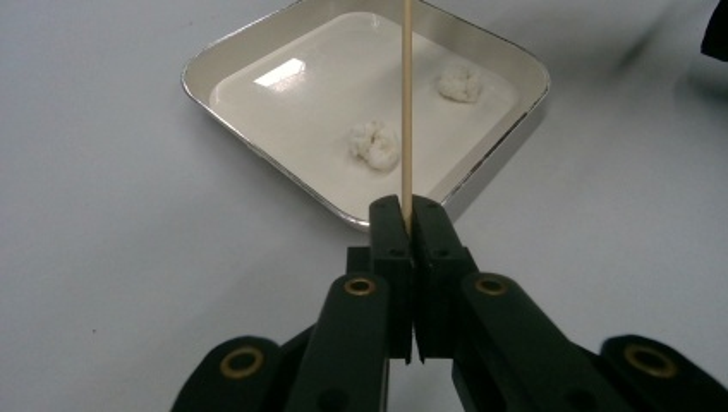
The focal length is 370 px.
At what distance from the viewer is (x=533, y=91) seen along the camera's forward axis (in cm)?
20.2

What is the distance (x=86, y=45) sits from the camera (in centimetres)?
22.2

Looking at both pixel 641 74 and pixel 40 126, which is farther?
pixel 641 74

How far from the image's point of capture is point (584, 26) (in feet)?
0.856

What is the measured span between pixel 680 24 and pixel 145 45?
0.365 m

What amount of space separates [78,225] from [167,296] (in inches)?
2.13

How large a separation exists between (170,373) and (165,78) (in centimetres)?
16.0

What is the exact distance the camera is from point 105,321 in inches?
5.22

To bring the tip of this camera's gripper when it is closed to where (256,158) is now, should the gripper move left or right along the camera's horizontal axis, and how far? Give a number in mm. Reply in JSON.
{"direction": "left", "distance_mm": 61}

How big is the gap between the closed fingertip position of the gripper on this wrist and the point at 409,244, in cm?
3.3

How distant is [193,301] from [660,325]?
6.99 inches

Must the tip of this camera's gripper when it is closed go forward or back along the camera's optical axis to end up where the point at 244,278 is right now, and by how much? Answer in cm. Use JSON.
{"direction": "forward", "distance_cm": 3.1}

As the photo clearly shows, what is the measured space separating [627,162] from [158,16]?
0.293 meters

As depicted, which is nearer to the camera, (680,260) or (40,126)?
(680,260)

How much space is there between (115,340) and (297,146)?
0.351 feet

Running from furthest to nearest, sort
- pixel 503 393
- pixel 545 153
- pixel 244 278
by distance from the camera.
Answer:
pixel 545 153 → pixel 244 278 → pixel 503 393

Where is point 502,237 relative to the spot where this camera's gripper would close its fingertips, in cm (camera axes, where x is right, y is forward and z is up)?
(5.0, 4.7, -0.6)

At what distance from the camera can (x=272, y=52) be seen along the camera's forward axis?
0.727ft

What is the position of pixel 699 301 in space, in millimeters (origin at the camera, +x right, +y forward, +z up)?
(134, 148, -38)

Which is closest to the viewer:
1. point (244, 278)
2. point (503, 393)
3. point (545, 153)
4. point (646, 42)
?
point (503, 393)

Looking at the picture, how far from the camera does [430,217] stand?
0.291 feet

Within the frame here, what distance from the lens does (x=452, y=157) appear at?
182 millimetres

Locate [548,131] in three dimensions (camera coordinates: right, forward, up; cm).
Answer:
(9.9, 19.9, 4.0)

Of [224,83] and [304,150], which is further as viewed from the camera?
[224,83]

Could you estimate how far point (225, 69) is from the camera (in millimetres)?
204

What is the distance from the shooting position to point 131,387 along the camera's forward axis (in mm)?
121

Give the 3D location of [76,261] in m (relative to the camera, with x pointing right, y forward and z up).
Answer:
(-0.113, 0.145, -0.022)
